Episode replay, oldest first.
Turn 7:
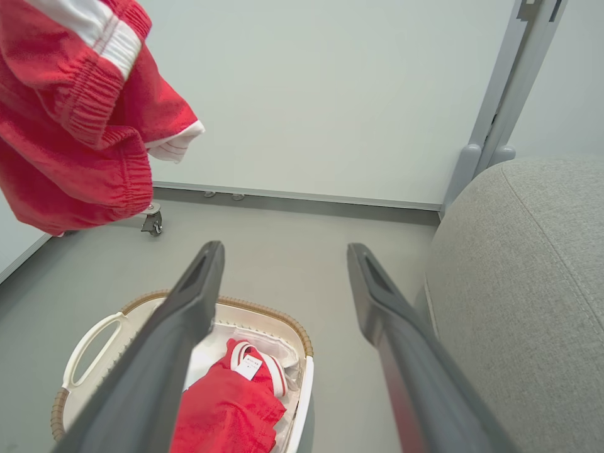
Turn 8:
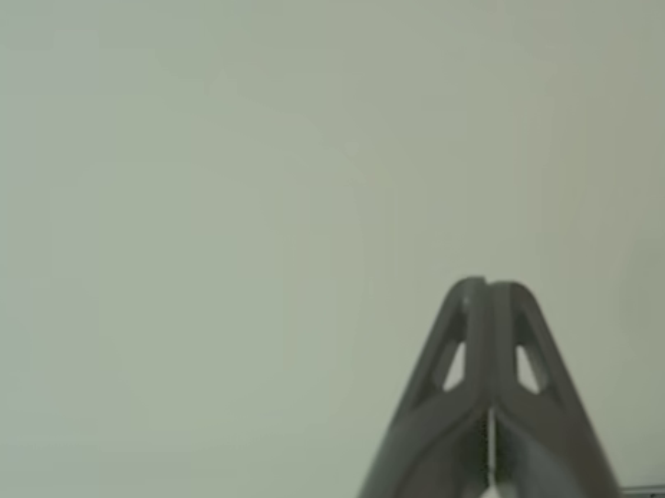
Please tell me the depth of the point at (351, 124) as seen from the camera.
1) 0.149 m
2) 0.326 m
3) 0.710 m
3
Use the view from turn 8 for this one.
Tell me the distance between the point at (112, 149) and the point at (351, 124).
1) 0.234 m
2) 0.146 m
1
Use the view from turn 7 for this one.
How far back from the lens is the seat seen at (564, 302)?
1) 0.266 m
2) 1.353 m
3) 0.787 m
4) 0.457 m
1
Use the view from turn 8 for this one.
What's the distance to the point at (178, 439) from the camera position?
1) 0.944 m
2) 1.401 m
1
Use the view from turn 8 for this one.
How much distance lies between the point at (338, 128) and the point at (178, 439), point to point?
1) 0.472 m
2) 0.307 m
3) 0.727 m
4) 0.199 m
1
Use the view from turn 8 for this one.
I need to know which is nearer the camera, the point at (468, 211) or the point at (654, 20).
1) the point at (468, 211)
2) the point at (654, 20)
2
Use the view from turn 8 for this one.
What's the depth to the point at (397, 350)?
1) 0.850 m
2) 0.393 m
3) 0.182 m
1
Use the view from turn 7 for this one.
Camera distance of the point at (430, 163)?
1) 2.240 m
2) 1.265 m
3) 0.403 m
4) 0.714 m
4
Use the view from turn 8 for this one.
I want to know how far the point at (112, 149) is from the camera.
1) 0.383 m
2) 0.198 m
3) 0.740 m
3
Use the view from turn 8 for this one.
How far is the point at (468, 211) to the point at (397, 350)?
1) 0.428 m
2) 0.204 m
2
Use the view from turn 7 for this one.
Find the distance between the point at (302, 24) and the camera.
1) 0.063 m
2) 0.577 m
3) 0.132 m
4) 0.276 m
2
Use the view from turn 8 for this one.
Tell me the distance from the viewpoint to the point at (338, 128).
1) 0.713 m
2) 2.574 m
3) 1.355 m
1
